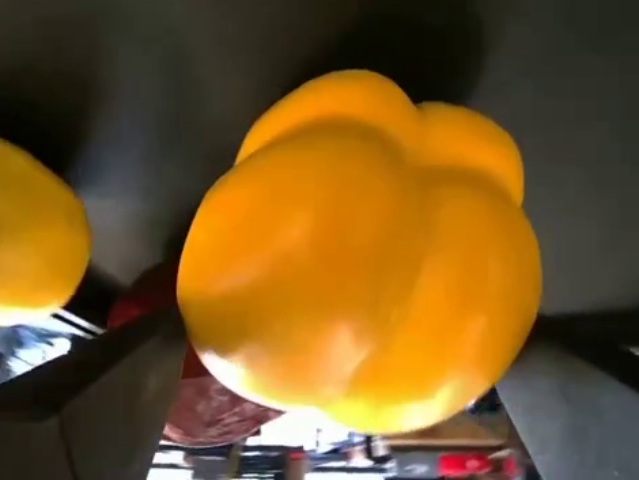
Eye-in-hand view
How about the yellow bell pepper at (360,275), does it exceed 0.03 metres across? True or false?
true

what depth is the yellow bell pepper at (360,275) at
It's roughly 0.069 metres from the lens.

